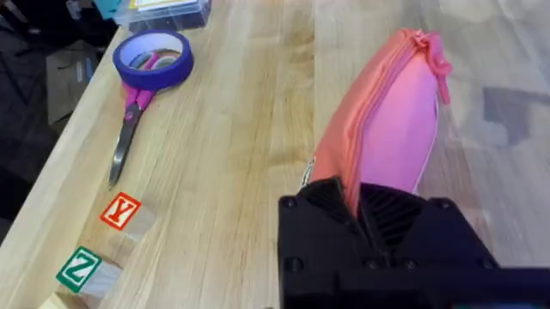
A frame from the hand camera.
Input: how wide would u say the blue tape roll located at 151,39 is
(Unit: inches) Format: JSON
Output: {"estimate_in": 3.6}
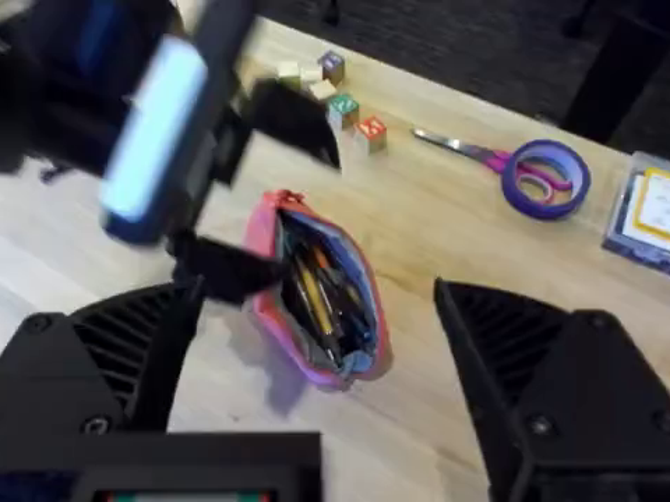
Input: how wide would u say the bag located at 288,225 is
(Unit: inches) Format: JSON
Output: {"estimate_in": 4.7}
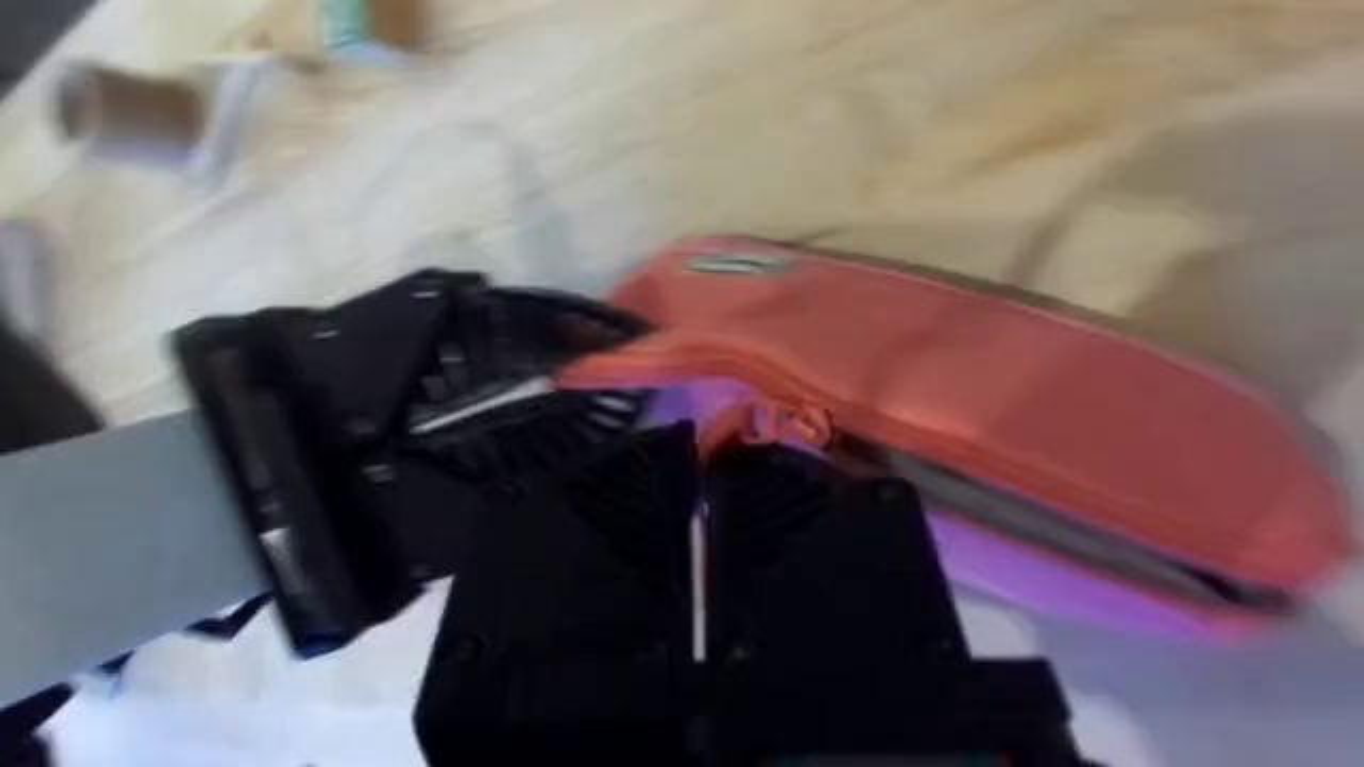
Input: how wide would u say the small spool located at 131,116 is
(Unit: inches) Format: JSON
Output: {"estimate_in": 2.1}
